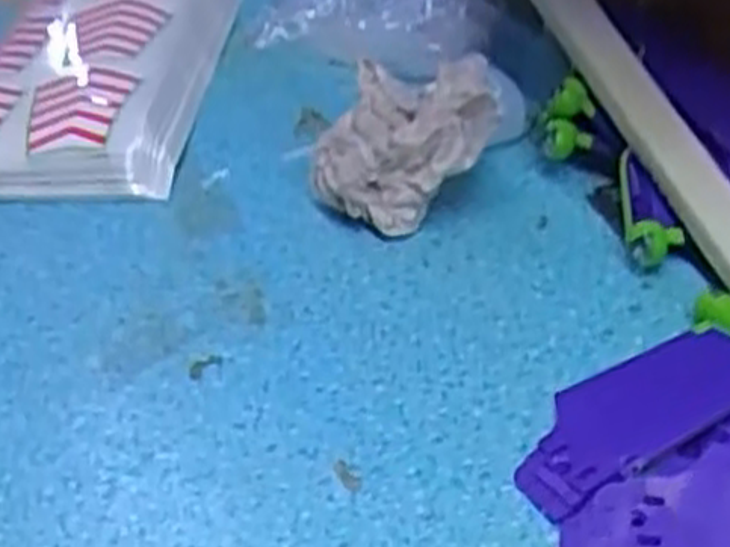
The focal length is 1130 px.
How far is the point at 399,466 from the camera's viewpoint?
31.1 centimetres

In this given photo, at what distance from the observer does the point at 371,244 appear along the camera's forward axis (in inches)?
15.35

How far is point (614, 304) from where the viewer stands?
1.169ft

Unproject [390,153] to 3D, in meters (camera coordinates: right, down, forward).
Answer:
(0.009, -0.040, 0.379)

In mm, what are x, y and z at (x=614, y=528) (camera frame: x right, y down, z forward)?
(62, 63, 279)

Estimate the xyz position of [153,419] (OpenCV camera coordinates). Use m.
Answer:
(-0.062, 0.043, 0.333)

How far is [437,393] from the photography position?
33.1cm

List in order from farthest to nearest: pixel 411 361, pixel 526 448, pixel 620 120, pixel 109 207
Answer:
pixel 109 207 > pixel 620 120 > pixel 411 361 > pixel 526 448

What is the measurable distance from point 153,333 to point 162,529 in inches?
3.09

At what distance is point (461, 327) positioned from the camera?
13.87 inches

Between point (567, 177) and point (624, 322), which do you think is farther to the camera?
point (567, 177)

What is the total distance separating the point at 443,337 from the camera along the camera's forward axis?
1.145 ft

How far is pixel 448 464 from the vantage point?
0.310 m

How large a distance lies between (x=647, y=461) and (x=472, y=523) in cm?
4.9

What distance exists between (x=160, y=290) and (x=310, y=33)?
0.169 m

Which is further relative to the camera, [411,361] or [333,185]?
[333,185]

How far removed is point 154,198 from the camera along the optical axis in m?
0.414

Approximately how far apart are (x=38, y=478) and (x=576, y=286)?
173 mm

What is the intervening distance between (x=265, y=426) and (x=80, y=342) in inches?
2.91

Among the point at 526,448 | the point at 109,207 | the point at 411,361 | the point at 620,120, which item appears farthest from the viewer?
the point at 109,207

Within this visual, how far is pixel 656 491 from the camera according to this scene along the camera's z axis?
0.930ft

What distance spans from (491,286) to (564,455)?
8.1 centimetres

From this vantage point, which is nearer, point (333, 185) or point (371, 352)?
point (371, 352)
